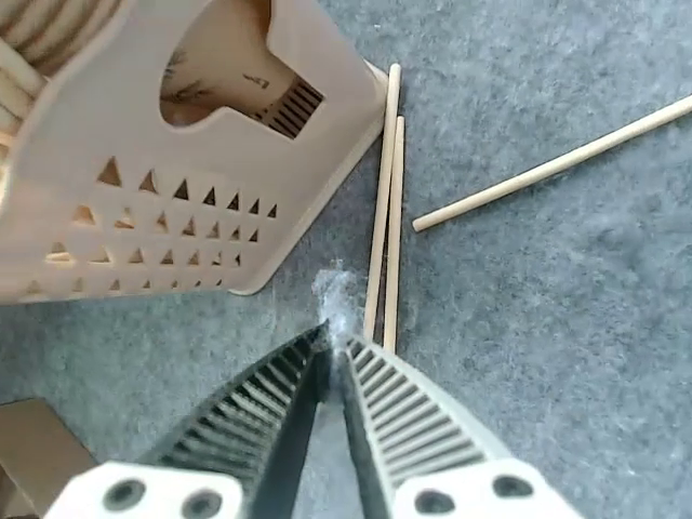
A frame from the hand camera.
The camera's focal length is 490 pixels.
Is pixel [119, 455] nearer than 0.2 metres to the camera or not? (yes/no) No
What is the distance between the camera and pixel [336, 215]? The camera is 25.6 centimetres from pixel [336, 215].
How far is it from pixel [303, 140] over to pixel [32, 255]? It comes to 11.1 centimetres.
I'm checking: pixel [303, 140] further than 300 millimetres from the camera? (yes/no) No
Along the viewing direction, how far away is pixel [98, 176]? About 14.3 centimetres.
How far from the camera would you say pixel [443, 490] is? Depth: 7.3 centimetres.
